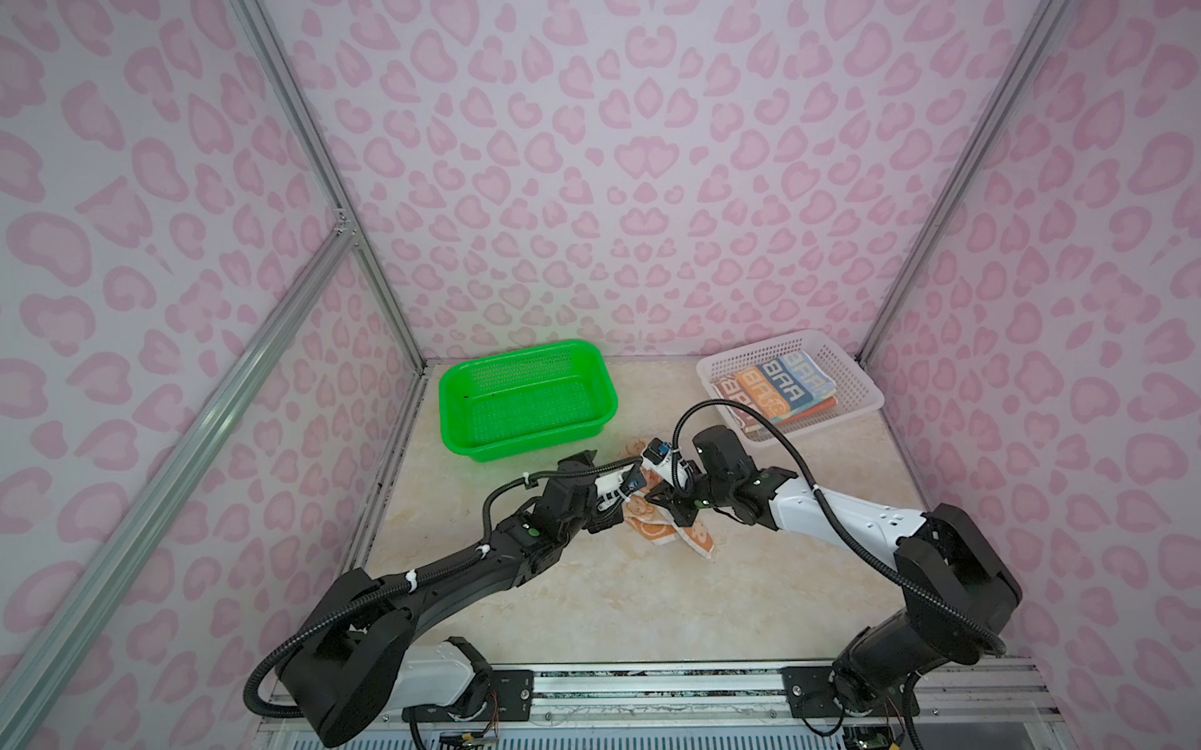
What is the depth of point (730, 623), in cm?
82.0
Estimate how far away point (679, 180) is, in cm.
91.9
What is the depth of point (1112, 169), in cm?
64.8
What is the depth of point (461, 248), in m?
1.022
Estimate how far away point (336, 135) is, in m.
0.846
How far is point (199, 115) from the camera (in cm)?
63.8
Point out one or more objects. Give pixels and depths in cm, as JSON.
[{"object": "aluminium diagonal frame bar", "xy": [344, 243], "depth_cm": 89.6}, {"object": "green plastic basket", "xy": [492, 407], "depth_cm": 113.6}]
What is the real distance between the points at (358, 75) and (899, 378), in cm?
127.1
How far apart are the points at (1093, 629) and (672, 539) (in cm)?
63.1
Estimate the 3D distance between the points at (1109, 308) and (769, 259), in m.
0.558
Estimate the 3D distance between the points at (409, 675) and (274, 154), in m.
0.820
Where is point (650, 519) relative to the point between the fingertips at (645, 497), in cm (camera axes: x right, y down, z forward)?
1.4, 5.6, 6.8
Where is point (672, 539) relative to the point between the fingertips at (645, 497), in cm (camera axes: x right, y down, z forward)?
5.5, 8.8, 3.7
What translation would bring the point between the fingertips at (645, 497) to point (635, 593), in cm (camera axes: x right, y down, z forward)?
-1.7, 17.6, -0.1
